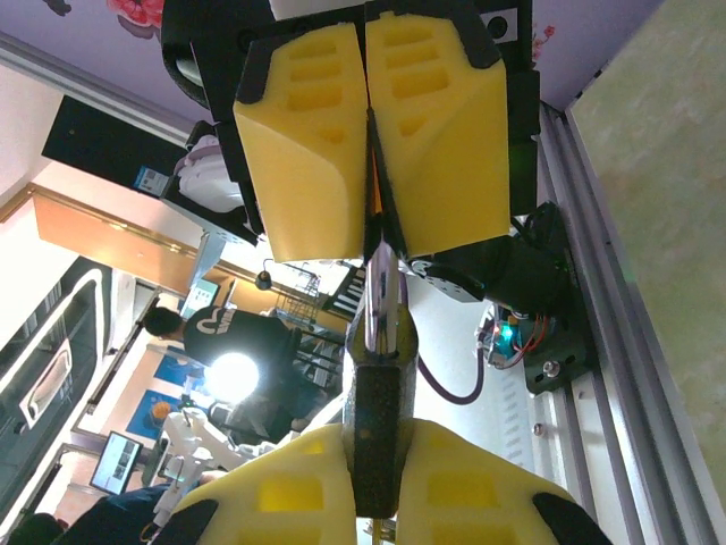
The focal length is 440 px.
Q: Need depth of the point at (439, 25) from the camera.
(A) 16.1 cm
(B) 9.1 cm
A: B
Q: Where along the depth axis is the point at (576, 76), counting from the camera?
(A) 229.4 cm
(B) 28.9 cm
(C) 115.0 cm
(D) 57.7 cm
A: D
Q: Tell me: the point at (73, 455) or the point at (283, 92), which is nearer the camera?
(A) the point at (73, 455)
(B) the point at (283, 92)
A: B
